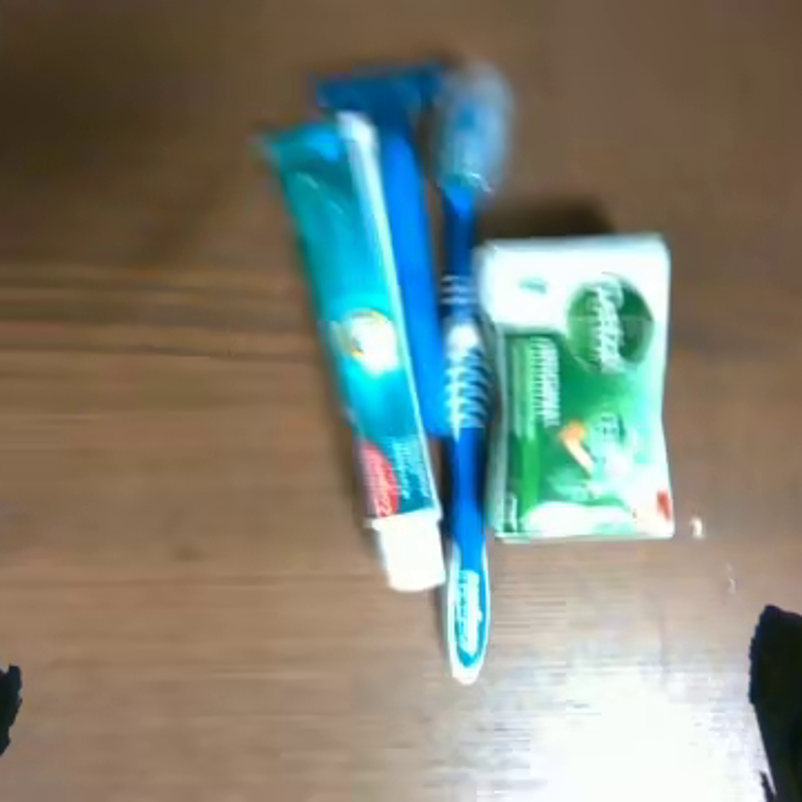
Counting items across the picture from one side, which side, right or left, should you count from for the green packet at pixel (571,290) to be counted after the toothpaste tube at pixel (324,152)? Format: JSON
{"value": "left"}
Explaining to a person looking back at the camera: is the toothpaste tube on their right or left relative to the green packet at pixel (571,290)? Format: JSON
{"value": "right"}
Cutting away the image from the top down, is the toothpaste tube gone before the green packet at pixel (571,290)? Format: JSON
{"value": "yes"}
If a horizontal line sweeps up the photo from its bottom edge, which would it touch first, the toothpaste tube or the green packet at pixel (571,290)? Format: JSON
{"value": "the green packet"}
